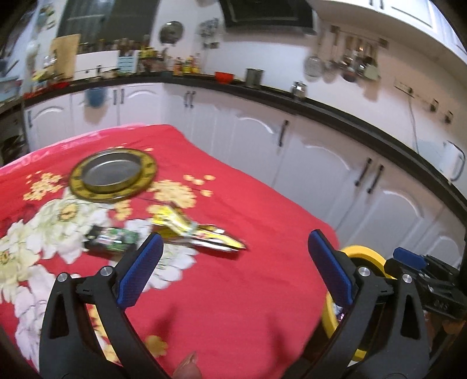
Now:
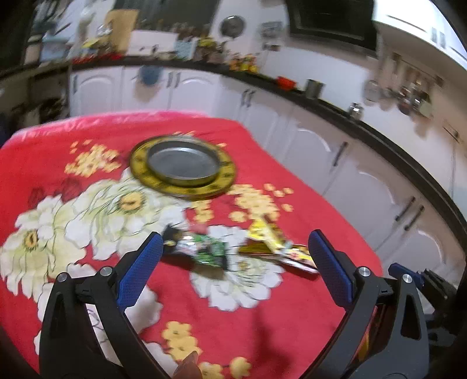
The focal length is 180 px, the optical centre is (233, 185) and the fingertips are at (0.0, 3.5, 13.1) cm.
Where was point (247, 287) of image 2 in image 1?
[157, 269]
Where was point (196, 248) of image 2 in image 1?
[112, 239]
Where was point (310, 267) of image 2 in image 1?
[224, 246]
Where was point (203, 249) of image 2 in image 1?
[117, 239]
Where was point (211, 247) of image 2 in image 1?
[124, 237]
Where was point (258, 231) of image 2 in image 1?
[163, 217]
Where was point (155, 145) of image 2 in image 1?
[89, 162]
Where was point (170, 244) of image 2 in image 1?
[91, 239]
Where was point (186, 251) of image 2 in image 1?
[102, 242]
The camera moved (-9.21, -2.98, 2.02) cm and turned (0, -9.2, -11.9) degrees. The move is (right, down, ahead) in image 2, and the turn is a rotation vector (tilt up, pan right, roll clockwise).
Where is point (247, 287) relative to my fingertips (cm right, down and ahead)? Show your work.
Match in image 1: (157, 269)
Lens distortion: too large to triangulate
Depth by eye ~ 17.5 cm
Right of the camera ~ 1.5 cm
Down from the camera ~ 11.2 cm
From the fingertips = (right, down, depth) - fingertips = (1.5, 11.2, 17.5) - (0.0, 3.5, 13.1) = (1.5, 7.7, 4.4) cm
Between the fingers? no
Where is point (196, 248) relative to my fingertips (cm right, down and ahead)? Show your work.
Match in image 1: (112, 239)
Lens distortion: too large to triangulate
Depth by eye ~ 18.4 cm
Right of the camera ~ -4.0 cm
Down from the camera ~ 6.9 cm
From the fingertips = (right, down, depth) - fingertips = (-4.0, 6.9, 18.4) - (0.0, 3.5, 13.1) = (-4.0, 3.4, 5.3) cm
Between the fingers? no
